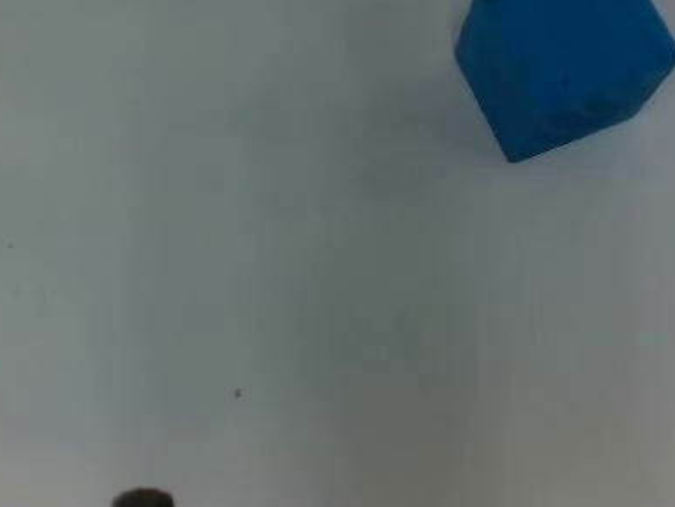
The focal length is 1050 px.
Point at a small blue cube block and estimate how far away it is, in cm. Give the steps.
Pixel: (564, 49)
Edge pixels: (475, 91), (652, 3)
Size in the image = √((652 − 475)² + (91 − 3)²) = 198 px
Real size ≈ 6.5 cm
Distance from the camera = focal length × real size / size in the image = 1050 × 6.5 / 198 = 34.5 cm
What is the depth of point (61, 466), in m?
0.368
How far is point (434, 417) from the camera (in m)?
0.364
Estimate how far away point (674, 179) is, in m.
0.383
